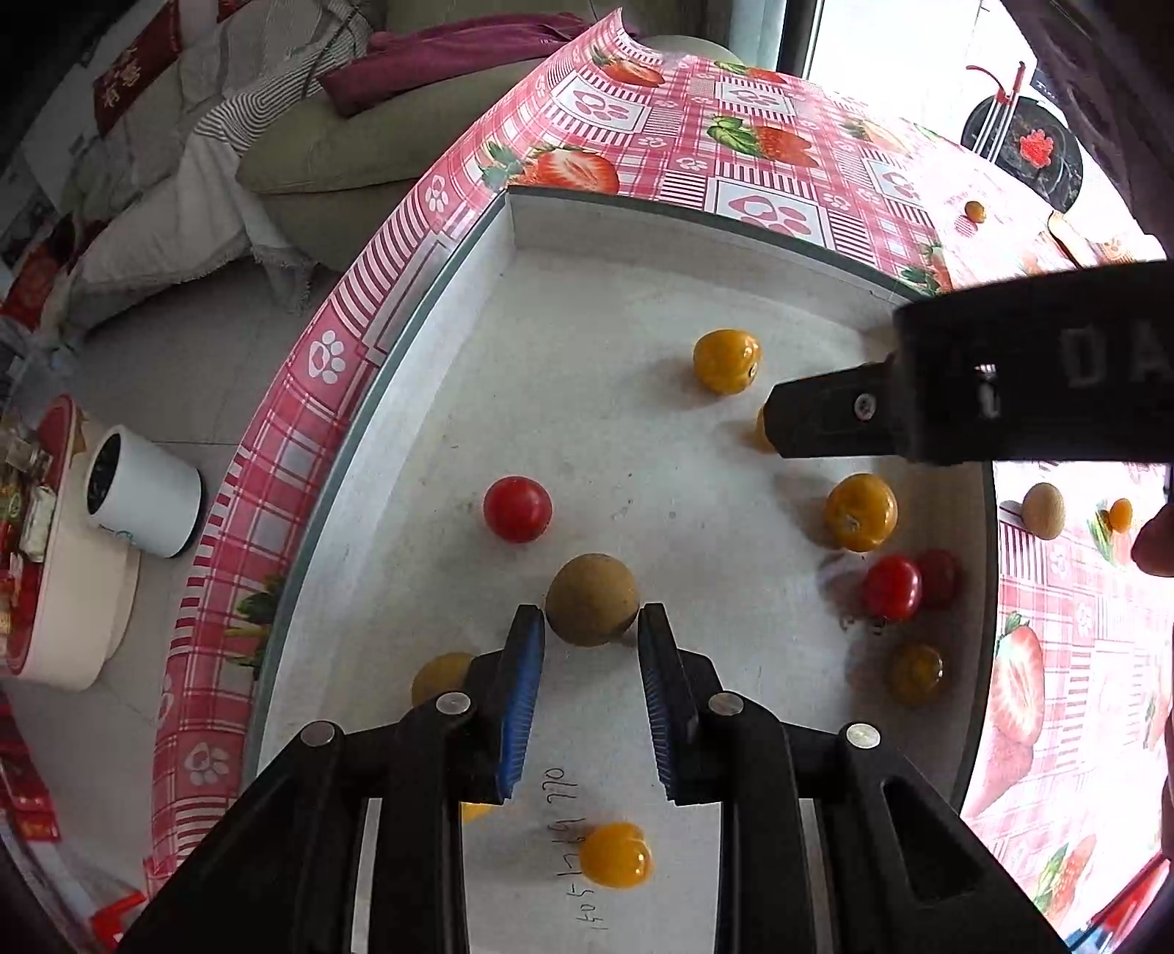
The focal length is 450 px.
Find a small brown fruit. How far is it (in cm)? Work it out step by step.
Position in the image: (593, 599)
Edges: (546, 615), (636, 585)
Apparent size = sqrt((636 - 546)^2 + (615 - 585)^2) = 95 px
Real size ≈ 2.5 cm
Depth = focal length * real size / apparent size = 450 * 2.5 / 95 = 11.8 cm
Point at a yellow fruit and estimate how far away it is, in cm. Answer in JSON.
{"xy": [615, 856], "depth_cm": 9.5}
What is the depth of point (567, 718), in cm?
12.2
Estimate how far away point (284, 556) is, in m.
0.127
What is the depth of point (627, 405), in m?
0.157
